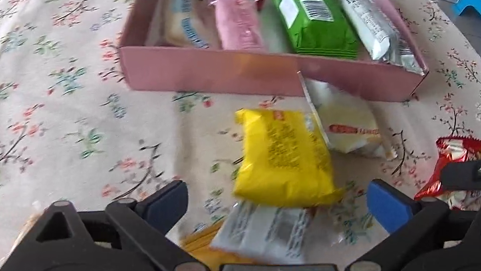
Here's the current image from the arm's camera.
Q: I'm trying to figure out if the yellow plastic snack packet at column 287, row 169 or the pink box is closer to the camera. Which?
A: Closer: the yellow plastic snack packet
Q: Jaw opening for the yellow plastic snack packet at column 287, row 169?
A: About 5.1 centimeters.
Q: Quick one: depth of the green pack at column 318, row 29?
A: I'd estimate 23.5 centimeters.
